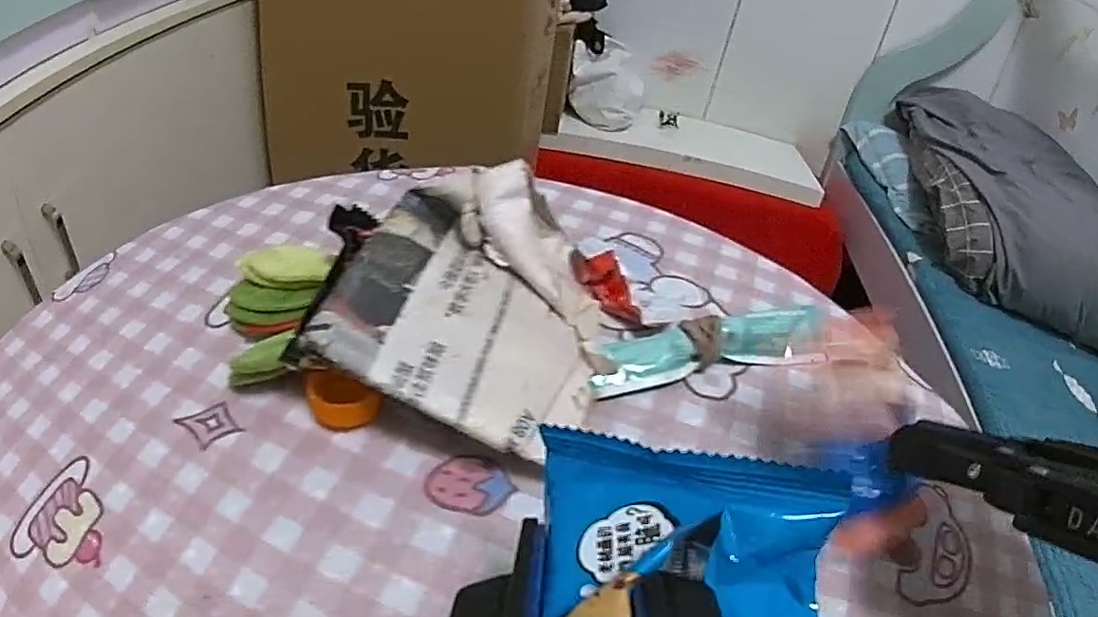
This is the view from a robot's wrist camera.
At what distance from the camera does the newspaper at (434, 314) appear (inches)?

The newspaper at (434, 314) sits about 8.5 in away.

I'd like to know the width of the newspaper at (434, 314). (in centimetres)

Close to 10.4 cm.

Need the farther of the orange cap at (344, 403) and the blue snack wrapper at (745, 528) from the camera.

I'd go with the orange cap.

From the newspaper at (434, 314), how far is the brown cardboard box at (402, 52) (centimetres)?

That's roughly 72.9 cm.

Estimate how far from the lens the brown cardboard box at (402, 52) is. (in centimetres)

Close to 73.4 cm.

